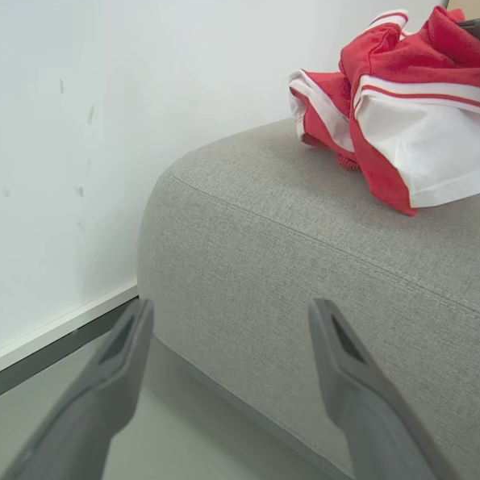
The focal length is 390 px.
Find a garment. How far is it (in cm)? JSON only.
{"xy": [430, 96], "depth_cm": 31.0}
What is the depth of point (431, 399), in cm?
30.4
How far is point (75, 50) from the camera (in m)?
0.430
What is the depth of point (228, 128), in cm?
68.5
